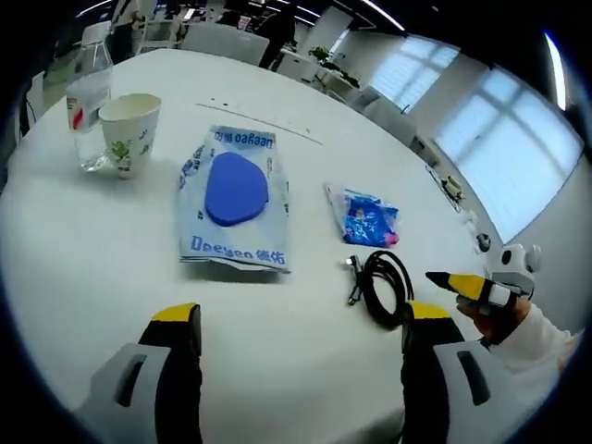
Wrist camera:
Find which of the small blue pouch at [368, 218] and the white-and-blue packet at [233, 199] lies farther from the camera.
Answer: The small blue pouch is more distant.
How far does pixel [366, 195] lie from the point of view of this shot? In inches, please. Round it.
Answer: It's 14 inches away.
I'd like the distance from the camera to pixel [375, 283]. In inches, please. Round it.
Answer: 10 inches or so.
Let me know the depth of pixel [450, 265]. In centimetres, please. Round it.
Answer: I'd estimate 43 centimetres.
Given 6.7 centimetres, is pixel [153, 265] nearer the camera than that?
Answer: no
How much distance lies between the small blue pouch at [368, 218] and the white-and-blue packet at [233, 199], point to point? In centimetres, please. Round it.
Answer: 21 centimetres
